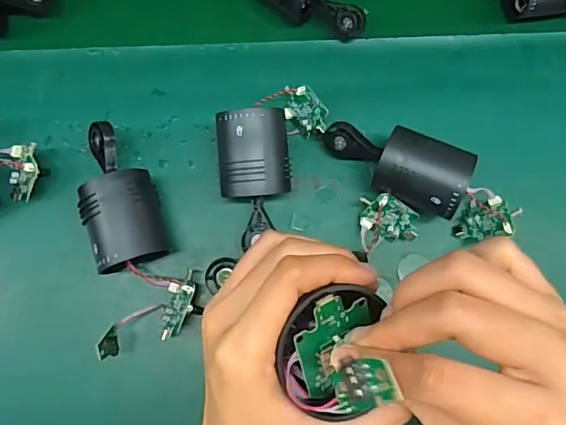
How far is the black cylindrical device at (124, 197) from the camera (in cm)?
37.7
